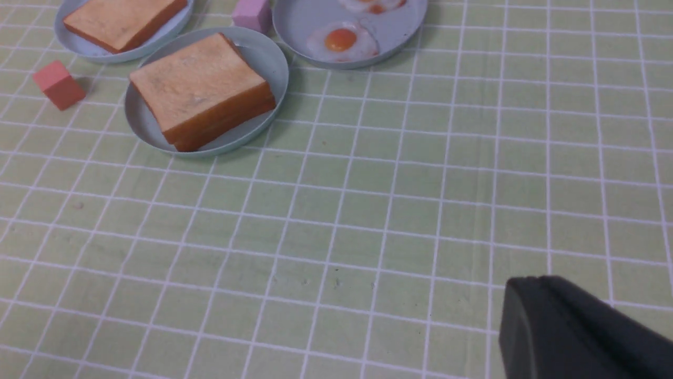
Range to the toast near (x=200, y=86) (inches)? 19.8 inches, roughly.
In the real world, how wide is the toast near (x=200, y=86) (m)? The toast near (x=200, y=86): about 0.112 meters.
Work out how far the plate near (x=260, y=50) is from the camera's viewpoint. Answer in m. That's 0.573 meters.
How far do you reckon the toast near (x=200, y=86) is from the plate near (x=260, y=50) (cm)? My estimate is 10.5 centimeters.
